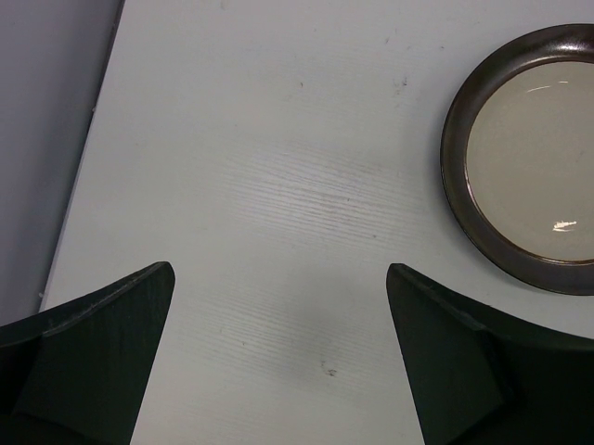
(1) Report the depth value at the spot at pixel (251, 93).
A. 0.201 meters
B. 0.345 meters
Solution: B
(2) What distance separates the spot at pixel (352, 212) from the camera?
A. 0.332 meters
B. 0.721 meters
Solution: A
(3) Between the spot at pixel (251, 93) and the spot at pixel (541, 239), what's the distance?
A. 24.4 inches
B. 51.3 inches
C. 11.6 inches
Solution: C
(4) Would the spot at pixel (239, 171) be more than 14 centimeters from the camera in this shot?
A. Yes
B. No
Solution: A
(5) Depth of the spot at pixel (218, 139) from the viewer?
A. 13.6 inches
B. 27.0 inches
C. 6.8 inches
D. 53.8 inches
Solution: A
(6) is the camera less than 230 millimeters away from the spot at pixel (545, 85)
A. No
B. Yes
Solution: A
